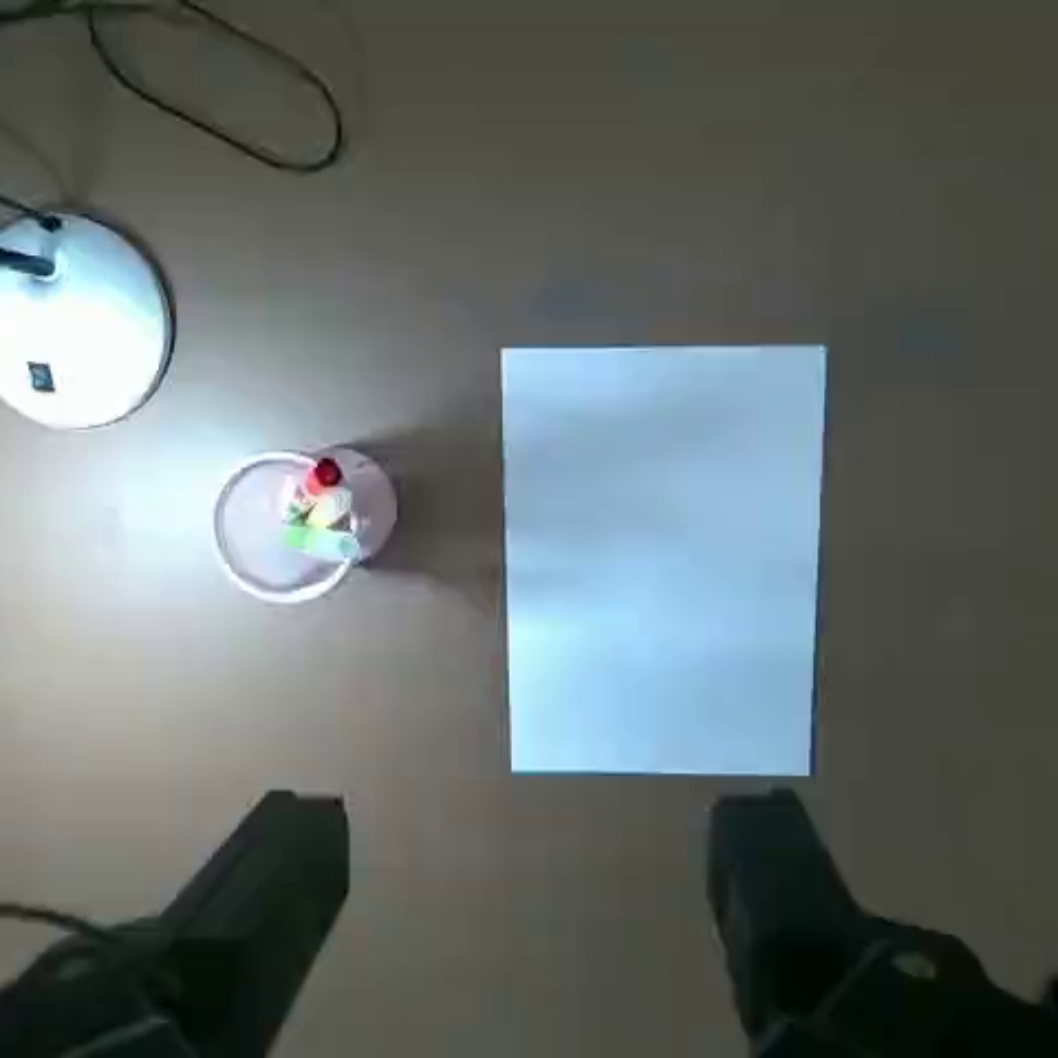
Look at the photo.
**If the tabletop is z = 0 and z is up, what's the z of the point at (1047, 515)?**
0.0 in

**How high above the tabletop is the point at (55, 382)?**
1.0 in

